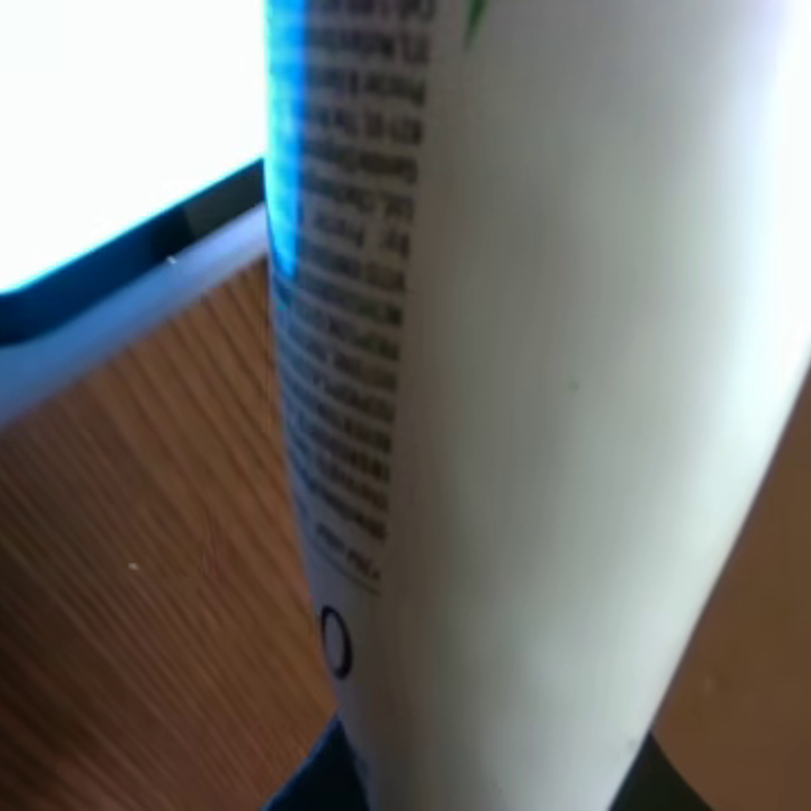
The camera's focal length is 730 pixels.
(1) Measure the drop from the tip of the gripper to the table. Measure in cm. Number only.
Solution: 11.3
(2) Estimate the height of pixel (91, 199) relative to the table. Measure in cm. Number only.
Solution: 7.2
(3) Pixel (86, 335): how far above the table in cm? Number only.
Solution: 7.0
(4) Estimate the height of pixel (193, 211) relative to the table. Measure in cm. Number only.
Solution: 7.7
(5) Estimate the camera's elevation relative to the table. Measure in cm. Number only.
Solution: 15.5
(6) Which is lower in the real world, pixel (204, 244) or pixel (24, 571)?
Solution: pixel (24, 571)
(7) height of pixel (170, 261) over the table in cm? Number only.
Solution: 7.4
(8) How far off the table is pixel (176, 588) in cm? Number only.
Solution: 0.0
